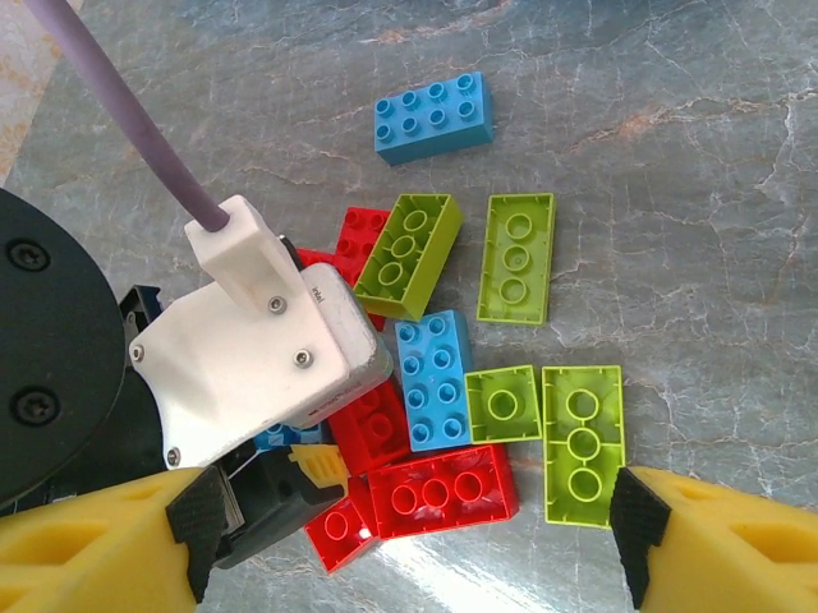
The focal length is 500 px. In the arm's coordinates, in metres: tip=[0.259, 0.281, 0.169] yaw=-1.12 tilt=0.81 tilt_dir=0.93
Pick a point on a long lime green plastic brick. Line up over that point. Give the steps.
Long lime green plastic brick: pixel (582, 441)
Going straight down, the gripper lands at: (552, 454)
Gap right in the picture ≈ 0.012 m
Gap up in the picture ≈ 0.006 m
Picture right, in the arm's axes = (cos(yaw), sin(yaw)) = (cos(-1.12), sin(-1.12)) = (0.436, -0.900)
Picture up, in the arm's axes = (-sin(yaw), cos(yaw)) = (0.900, 0.436)
Move = gap right × picture right + gap up × picture up = 0.012 × (0.436, -0.900) + 0.006 × (0.900, 0.436) = (0.011, -0.008) m
Target = tip + move = (0.259, 0.281) + (0.011, -0.008) = (0.270, 0.273) m
Distance to move = √(0.011² + (-0.008)²) = 0.014 m
Lined up before moving (within 0.02 m)? 0.014 < 0.02, so yes
